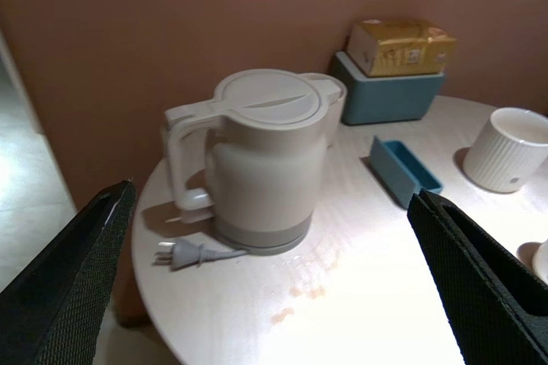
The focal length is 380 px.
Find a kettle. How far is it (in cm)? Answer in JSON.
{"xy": [270, 115], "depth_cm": 38.0}
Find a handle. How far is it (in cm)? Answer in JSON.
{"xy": [192, 199], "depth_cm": 44.7}
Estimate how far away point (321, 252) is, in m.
0.50
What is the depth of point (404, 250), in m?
0.51
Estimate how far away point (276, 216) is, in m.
0.44
